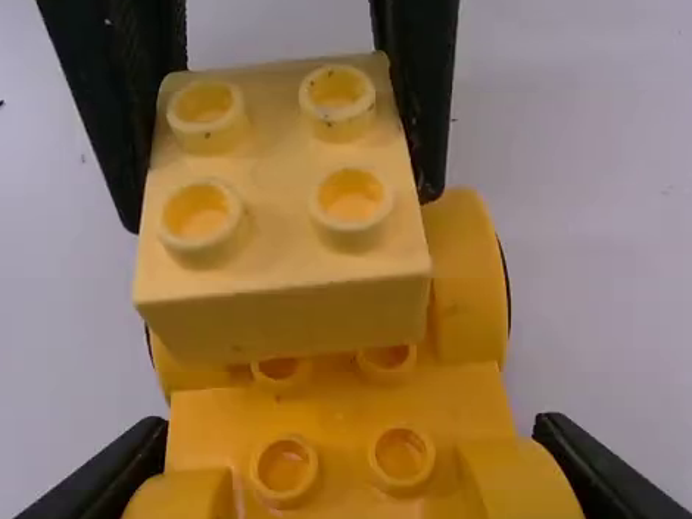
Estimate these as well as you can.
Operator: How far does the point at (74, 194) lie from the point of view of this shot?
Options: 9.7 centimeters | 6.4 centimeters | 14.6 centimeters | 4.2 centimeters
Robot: 14.6 centimeters
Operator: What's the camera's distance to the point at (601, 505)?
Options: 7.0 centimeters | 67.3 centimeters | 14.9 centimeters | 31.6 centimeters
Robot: 7.0 centimeters
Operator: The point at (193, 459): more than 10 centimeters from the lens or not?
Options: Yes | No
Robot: No
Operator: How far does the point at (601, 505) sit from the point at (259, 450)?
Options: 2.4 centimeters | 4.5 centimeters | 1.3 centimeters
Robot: 4.5 centimeters
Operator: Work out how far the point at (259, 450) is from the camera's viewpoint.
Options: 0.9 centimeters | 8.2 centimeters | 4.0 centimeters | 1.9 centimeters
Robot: 8.2 centimeters
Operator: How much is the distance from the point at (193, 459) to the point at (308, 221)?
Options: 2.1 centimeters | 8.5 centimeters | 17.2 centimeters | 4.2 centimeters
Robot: 4.2 centimeters
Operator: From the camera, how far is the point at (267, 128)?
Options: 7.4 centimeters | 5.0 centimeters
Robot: 7.4 centimeters
